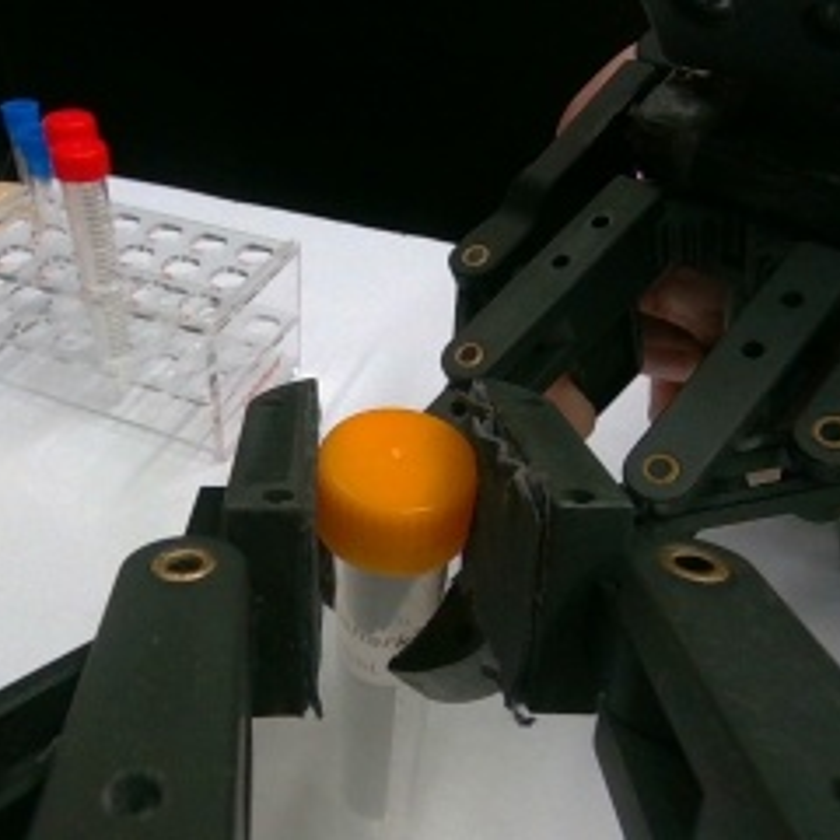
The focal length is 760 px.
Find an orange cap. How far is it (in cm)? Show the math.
Position in the image: (397, 463)
Opposite edges: (397, 411), (397, 575)
Size in pixels = 575 - 411 = 164 px
Physical size: about 2.2 cm
Depth = focal length * physical size / size in pixels = 760 * 2.2 / 164 = 10.2 cm
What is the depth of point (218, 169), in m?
1.126
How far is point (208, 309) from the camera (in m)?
0.314
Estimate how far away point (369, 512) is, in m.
0.096
